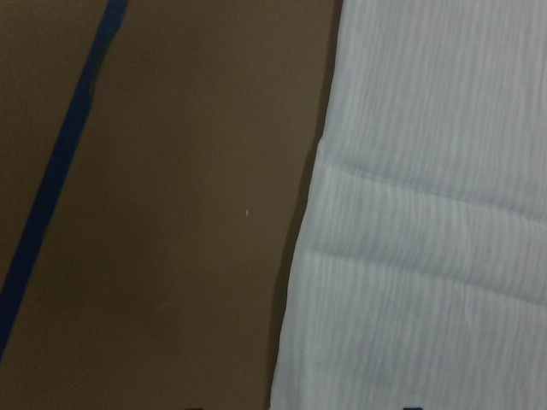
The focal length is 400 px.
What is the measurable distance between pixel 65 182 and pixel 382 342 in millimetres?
165

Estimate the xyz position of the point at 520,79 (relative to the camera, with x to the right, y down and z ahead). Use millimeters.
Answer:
(133, -69, 213)

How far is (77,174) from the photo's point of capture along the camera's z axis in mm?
184

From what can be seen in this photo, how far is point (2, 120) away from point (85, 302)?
0.09 metres

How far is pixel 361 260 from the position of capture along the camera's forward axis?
189 millimetres

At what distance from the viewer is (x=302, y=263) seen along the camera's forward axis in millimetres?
186

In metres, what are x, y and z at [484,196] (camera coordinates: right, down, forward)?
(0.106, -0.005, 0.201)

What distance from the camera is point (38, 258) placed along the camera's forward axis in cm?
17.7

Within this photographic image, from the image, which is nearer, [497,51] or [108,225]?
[108,225]

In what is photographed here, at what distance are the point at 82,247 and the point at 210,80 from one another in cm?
9.9

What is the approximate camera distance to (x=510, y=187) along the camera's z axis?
0.20 meters

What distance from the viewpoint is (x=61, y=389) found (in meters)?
0.17

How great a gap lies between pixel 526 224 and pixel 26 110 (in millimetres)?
251

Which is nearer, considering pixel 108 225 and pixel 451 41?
pixel 108 225

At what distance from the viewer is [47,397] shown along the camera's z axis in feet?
0.56

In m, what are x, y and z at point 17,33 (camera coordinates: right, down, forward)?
(-0.124, -0.084, 0.191)

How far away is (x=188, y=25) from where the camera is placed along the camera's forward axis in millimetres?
200

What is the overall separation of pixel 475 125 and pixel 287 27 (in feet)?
0.36

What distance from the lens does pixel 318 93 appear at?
201 mm

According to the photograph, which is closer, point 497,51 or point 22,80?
point 22,80

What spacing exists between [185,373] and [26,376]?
0.07m
